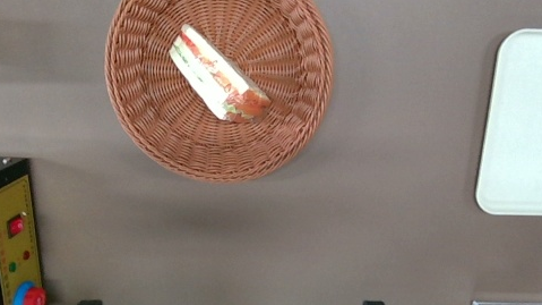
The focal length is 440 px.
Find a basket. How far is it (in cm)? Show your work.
Position in the image: (153, 127)
Edges: (104, 65), (333, 65)
Span in the image = 333 - 104 = 229 px
True span ~ 29.1 cm
Depth = focal length * true span / span in the image = 440 * 29.1 / 229 = 55.9 cm
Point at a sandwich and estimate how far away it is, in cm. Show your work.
Position in the image: (218, 74)
Edges: (198, 95), (229, 62)
Span in the image = sqrt((229 - 198)**2 + (95 - 62)**2) = 45 px
True span ~ 5.4 cm
Depth = focal length * true span / span in the image = 440 * 5.4 / 45 = 52.8 cm
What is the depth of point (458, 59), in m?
0.602
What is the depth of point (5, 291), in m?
0.594
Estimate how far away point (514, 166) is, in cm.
64.2
